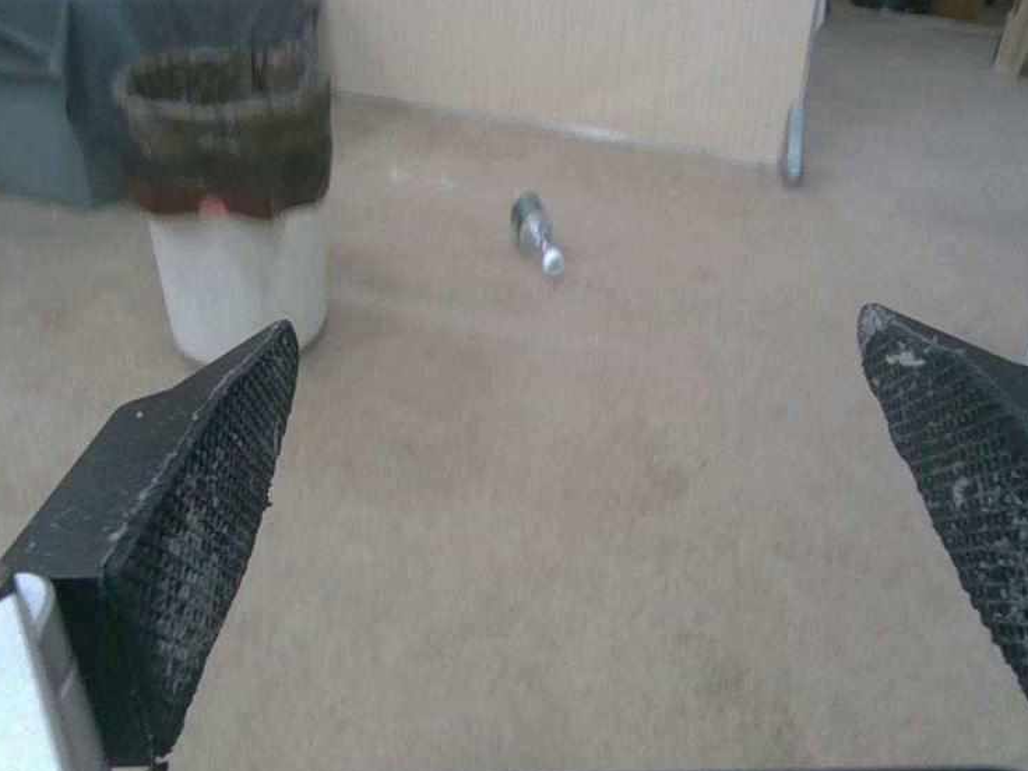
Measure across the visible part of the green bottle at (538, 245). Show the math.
Actual span ≈ 13.1 cm
Opposite edges: (518, 196), (552, 276)
Span in pixels = √((552 - 518)² + (276 - 196)²) = 87 px
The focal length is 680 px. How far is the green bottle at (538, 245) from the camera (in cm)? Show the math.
Depth = focal length · actual span / span in pixels = 680 · 13.1 / 87 = 102.4 cm
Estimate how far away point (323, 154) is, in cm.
79.0
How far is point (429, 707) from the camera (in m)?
0.475
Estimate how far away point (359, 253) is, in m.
1.010
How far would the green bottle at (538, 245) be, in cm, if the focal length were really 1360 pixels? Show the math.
Depth = focal length · actual span / span in pixels = 1360 · 13.1 / 87 = 204.8 cm
